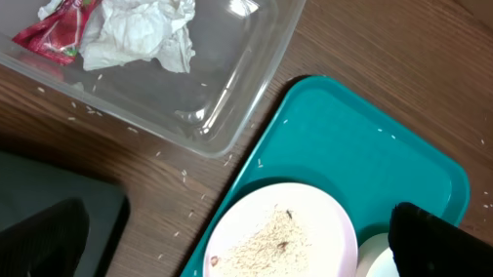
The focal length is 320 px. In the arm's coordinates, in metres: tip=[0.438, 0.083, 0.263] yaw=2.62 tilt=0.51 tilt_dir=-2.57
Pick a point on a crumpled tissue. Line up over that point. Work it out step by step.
Crumpled tissue: at (142, 9)
Going straight down, the gripper lands at: (186, 140)
Gap right in the picture ≈ -0.040 m
Gap up in the picture ≈ 0.119 m
Picture right, in the arm's axes = (cos(yaw), sin(yaw)) = (cos(2.62), sin(2.62)) = (-0.867, 0.498)
Picture up, in the arm's axes = (-sin(yaw), cos(yaw)) = (-0.498, -0.867)
Move = gap right × picture right + gap up × picture up = -0.040 × (-0.867, 0.498) + 0.119 × (-0.498, -0.867) = (-0.025, -0.123) m
Target = tip + move = (0.438, 0.083) + (-0.025, -0.123) = (0.413, -0.040) m
Distance to move = √((-0.025)² + (-0.123)²) = 0.126 m
Lined up before the move (within 0.02 m)? 0.126 ≥ 0.02, so no
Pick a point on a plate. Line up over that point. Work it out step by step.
Plate: at (278, 233)
Going straight down, the gripper lands at: (186, 140)
Gap right in the picture ≈ 0.115 m
Gap up in the picture ≈ -0.123 m
Picture right, in the arm's axes = (cos(yaw), sin(yaw)) = (cos(2.62), sin(2.62)) = (-0.867, 0.498)
Picture up, in the arm's axes = (-sin(yaw), cos(yaw)) = (-0.498, -0.867)
Move = gap right × picture right + gap up × picture up = 0.115 × (-0.867, 0.498) + (-0.123) × (-0.498, -0.867) = (-0.038, 0.164) m
Target = tip + move = (0.438, 0.083) + (-0.038, 0.164) = (0.400, 0.247) m
Distance to move = √((-0.038)² + 0.164²) = 0.168 m
Lined up before the move (within 0.02 m)? 0.168 ≥ 0.02, so no
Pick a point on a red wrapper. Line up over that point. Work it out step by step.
Red wrapper: at (63, 19)
Going straight down, the gripper lands at: (186, 140)
Gap right in the picture ≈ -0.106 m
Gap up in the picture ≈ 0.105 m
Picture right, in the arm's axes = (cos(yaw), sin(yaw)) = (cos(2.62), sin(2.62)) = (-0.867, 0.498)
Picture up, in the arm's axes = (-sin(yaw), cos(yaw)) = (-0.498, -0.867)
Move = gap right × picture right + gap up × picture up = -0.106 × (-0.867, 0.498) + 0.105 × (-0.498, -0.867) = (0.040, -0.144) m
Target = tip + move = (0.438, 0.083) + (0.040, -0.144) = (0.478, -0.061) m
Distance to move = √(0.040² + (-0.144)²) = 0.149 m
Lined up before the move (within 0.02 m)? 0.149 ≥ 0.02, so no
